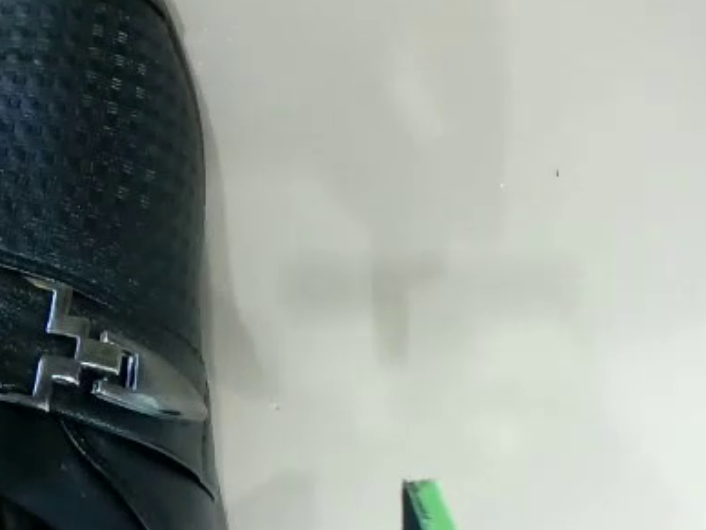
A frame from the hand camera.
Which is more close to camera, the point at 246,479 or the point at 106,15?
The point at 106,15
please estimate depth for the point at 312,152
Roughly is fine.
18 centimeters
distance camera the point at 643,323
Roughly is fine.
19 centimeters
Can you measure the point at 681,492 to the point at 312,152? Roughly is fine.
17 centimeters
Of the point at 26,476 and the point at 681,492, which has the smaller depth?
The point at 26,476
I'd like the distance from the camera to the point at 144,104. Roughly is fine.
13 centimeters
